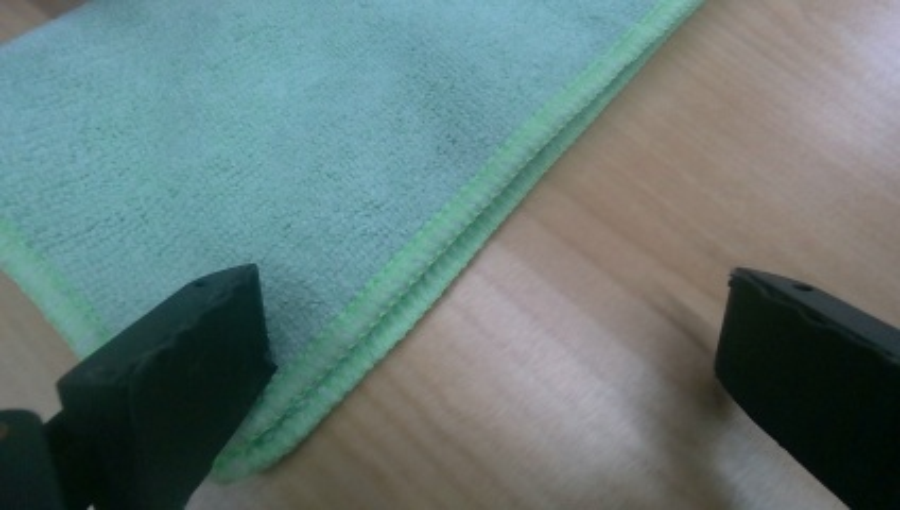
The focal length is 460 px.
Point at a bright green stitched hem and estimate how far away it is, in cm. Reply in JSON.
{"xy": [310, 385], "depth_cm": 9.3}
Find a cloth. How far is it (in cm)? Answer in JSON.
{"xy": [313, 139], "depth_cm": 11.6}
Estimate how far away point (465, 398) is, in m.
0.095
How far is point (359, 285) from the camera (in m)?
0.101
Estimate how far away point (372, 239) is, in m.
0.105
